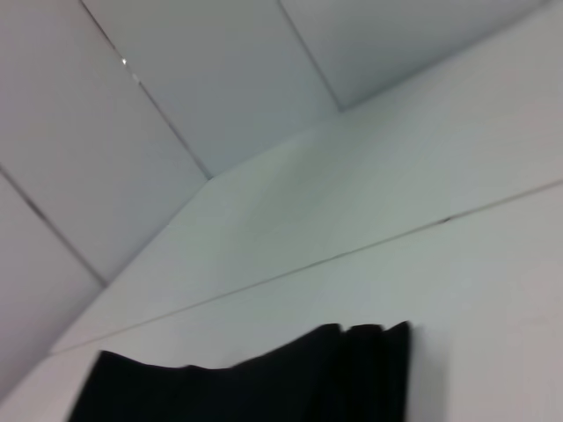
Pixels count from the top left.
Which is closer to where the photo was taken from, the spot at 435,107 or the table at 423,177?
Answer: table at 423,177
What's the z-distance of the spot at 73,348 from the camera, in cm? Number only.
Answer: 79.0
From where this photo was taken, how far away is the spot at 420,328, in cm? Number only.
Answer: 35.2
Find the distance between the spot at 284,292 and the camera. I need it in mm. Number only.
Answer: 524
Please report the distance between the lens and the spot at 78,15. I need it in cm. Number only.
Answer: 111.9
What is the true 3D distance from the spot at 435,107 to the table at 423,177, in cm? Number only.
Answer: 22.3
